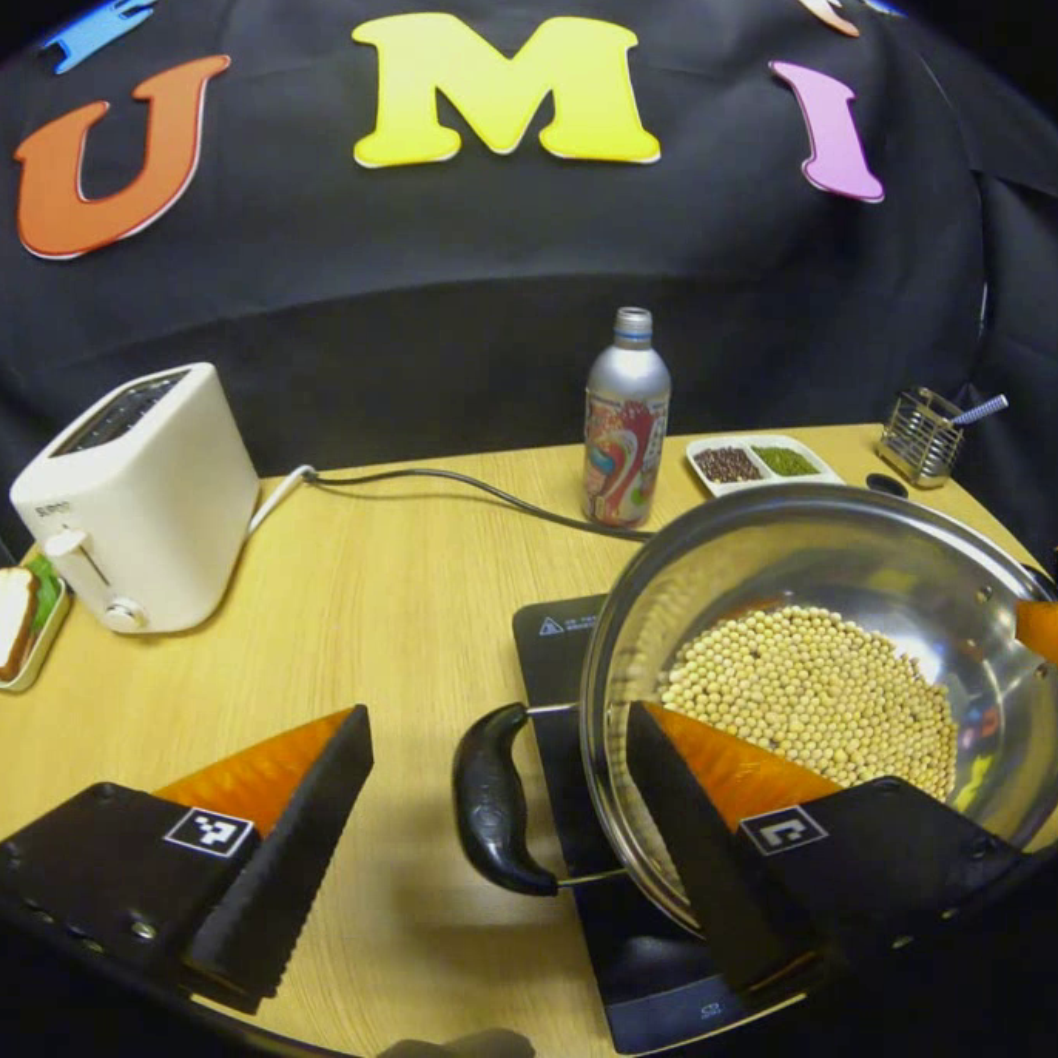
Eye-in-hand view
Along the camera's viewing axis, the metal bottle is 308 millimeters out.
A straight line from the steel pot located at x=915, y=565 to the black induction cooktop located at x=557, y=645 would be 200 millimeters long.
From the white toaster located at x=144, y=494 to the metal bottle located at x=625, y=420 it is 299 millimeters.
From the camera's viewpoint, the closer of the steel pot and the round wooden table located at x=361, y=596 is the steel pot.
Measured from the camera, the black induction cooktop is 238 millimeters away.
